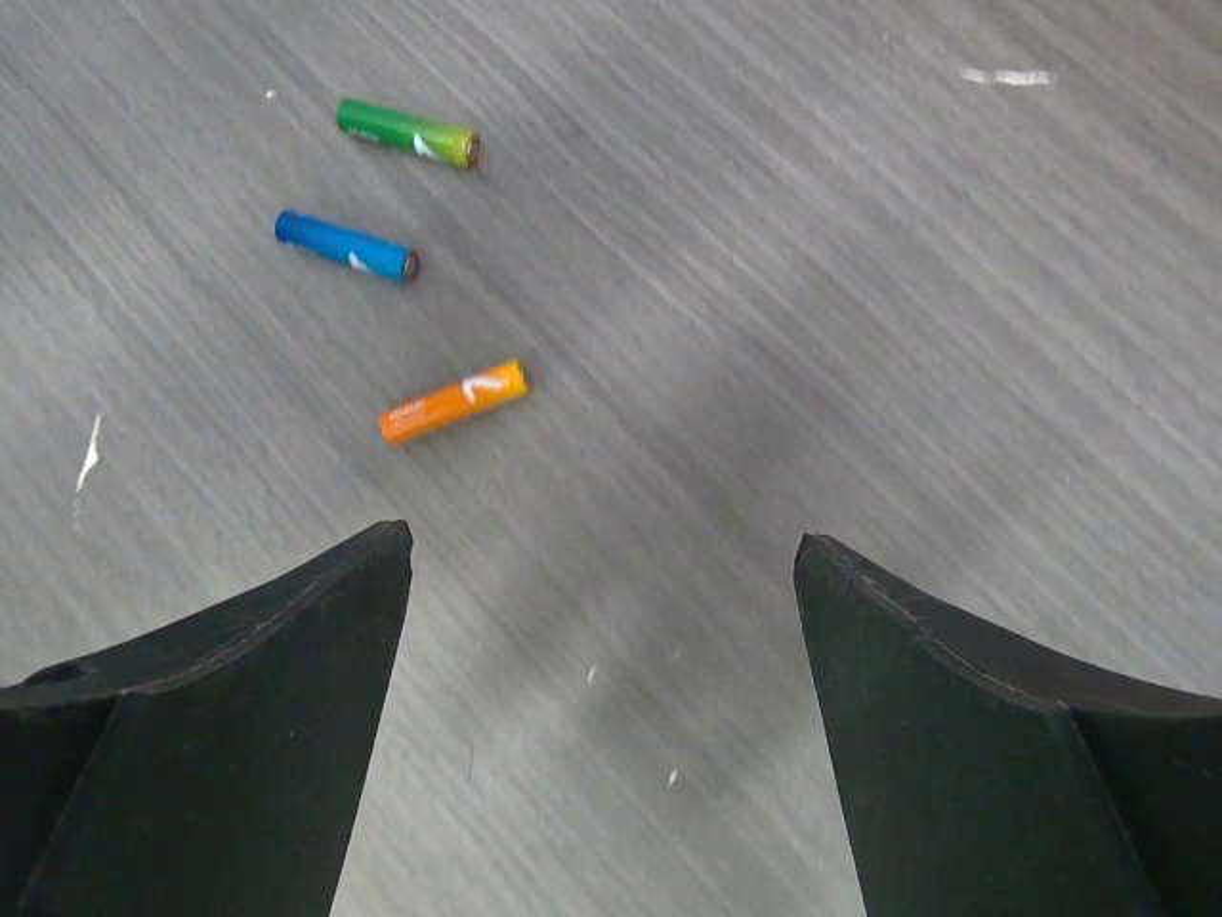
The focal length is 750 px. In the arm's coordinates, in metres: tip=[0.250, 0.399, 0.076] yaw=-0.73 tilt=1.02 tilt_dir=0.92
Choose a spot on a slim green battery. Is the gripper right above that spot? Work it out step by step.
Slim green battery: pixel (440, 142)
Where the gripper would land: (630, 553)
Offset right in the image ≈ -0.054 m
Offset up in the image ≈ 0.117 m
Image right, in the arm's axes = (cos(yaw), sin(yaw)) = (cos(-0.73), sin(-0.73)) = (0.745, -0.667)
Image up, in the arm's axes = (-sin(yaw), cos(yaw)) = (0.667, 0.745)
Move = offset right × image right + offset up × image up = -0.054 × (0.745, -0.667) + 0.117 × (0.667, 0.745) = (0.038, 0.123) m
New position = tip + move = (0.250, 0.399) + (0.038, 0.123) = (0.288, 0.522) m
Length of the move = √(0.038² + 0.123²) = 0.129 m
Lined up (within 0.02 m)? 0.129 ≥ 0.02, so no
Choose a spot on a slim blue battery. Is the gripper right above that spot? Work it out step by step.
Slim blue battery: pixel (367, 253)
Where the gripper would land: (630, 553)
Offset right in the image ≈ -0.075 m
Offset up in the image ≈ 0.085 m
Image right, in the arm's axes = (cos(yaw), sin(yaw)) = (cos(-0.73), sin(-0.73)) = (0.745, -0.667)
Image up, in the arm's axes = (-sin(yaw), cos(yaw)) = (0.667, 0.745)
Move = offset right × image right + offset up × image up = -0.075 × (0.745, -0.667) + 0.085 × (0.667, 0.745) = (0.001, 0.113) m
New position = tip + move = (0.250, 0.399) + (0.001, 0.113) = (0.251, 0.512) m
Length of the move = √(0.001² + 0.113²) = 0.113 m
Lined up (within 0.02 m)? 0.113 ≥ 0.02, so no
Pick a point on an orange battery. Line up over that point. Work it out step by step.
Orange battery: pixel (503, 383)
Where the gripper would land: (630, 553)
Offset right in the image ≈ -0.034 m
Offset up in the image ≈ 0.046 m
Image right, in the arm's axes = (cos(yaw), sin(yaw)) = (cos(-0.73), sin(-0.73)) = (0.745, -0.667)
Image up, in the arm's axes = (-sin(yaw), cos(yaw)) = (0.667, 0.745)
Move = offset right × image right + offset up × image up = -0.034 × (0.745, -0.667) + 0.046 × (0.667, 0.745) = (0.005, 0.057) m
New position = tip + move = (0.250, 0.399) + (0.005, 0.057) = (0.255, 0.456) m
Length of the move = √(0.005² + 0.057²) = 0.057 m
Lined up before the move (within 0.02 m)? 0.057 ≥ 0.02, so no
